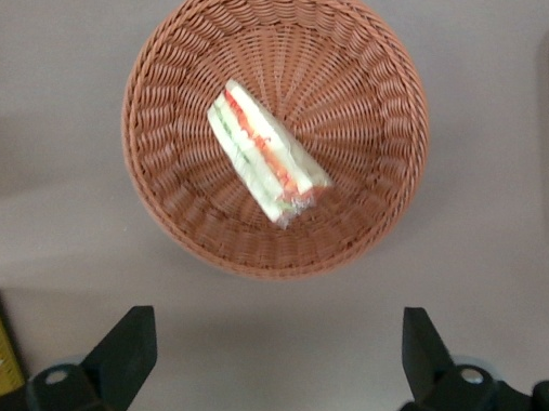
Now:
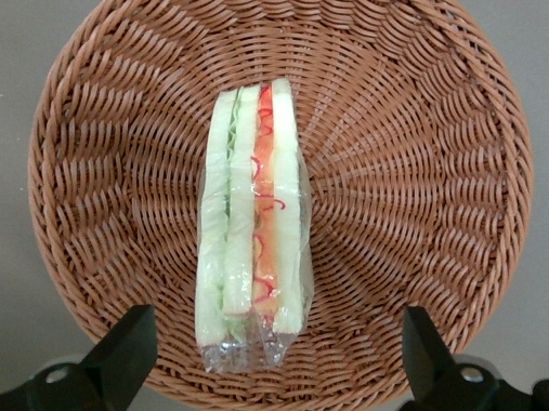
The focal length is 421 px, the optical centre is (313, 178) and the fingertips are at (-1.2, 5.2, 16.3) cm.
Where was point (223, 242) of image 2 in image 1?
[254, 174]
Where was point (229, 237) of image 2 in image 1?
[255, 170]
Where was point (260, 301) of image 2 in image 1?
[286, 184]
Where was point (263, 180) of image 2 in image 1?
[253, 134]
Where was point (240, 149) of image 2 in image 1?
[234, 129]
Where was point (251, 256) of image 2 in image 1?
[270, 170]
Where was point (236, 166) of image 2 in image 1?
[237, 138]
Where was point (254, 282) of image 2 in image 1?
[279, 179]
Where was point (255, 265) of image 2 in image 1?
[274, 173]
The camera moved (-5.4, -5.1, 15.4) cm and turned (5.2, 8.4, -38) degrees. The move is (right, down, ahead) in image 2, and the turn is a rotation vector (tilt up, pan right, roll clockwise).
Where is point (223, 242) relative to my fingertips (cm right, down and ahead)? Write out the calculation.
Same point in image 1: (254, 174)
Lens distortion: small
With the camera's turn undone = (254, 174) rotated by (-5.2, -8.4, 38) degrees = (197, 153)
Disparity in y = 153 − 242 = -89 px
Pixels from centre = 153 − 178 = -25 px
Depth = (focal length × move down − pixels from centre × move ahead) ÷ disparity = (421 × (-5.1) − (-25) × 15.4) ÷ (-89) = (-2147.1 − (-385)) ÷ (-89) = -1762.1 ÷ (-89) = 19.8 cm
Right of the camera = (x − centre x) × depth ÷ focal length = (223 − 313) × 19.8 ÷ 421 = -4.2 cm
Down from the camera = (y − centre y) × depth ÷ focal length = (242 − 178) × 19.8 ÷ 421 = 3.0 cm
From the fingertips = (right, down, depth) − fingertips = (-4.2, 3.0, 19.8) − (-1.2, 5.2, 16.3) = (-3.0, -2.2, 3.5) cm
Would closing now pinch that exact spot? no
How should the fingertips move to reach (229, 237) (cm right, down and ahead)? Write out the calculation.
Same point in image 1: (255, 170)
Lens distortion: small
With the camera's turn undone = (255, 170) rotated by (-5.2, -8.4, 38) degrees = (201, 151)
Disparity in y = 151 − 237 = -86 px
Pixels from centre = 151 − 178 = -27 px
Depth = (focal length × move down − pixels from centre × move ahead) ÷ disparity = (421 × (-5.1) − (-27) × 15.4) ÷ (-86) = (-2147.1 − (-415.8)) ÷ (-86) = -1731.3 ÷ (-86) = 20.1 cm
Right of the camera = (x − centre x) × depth ÷ focal length = (229 − 313) × 20.1 ÷ 421 = -4.0 cm
Down from the camera = (y − centre y) × depth ÷ focal length = (237 − 178) × 20.1 ÷ 421 = 2.8 cm
From the fingertips = (right, down, depth) − fingertips = (-4.0, 2.8, 20.1) − (-1.2, 5.2, 16.3) = (-2.8, -2.4, 3.8) cm
Would closing now pinch that exact spot? no
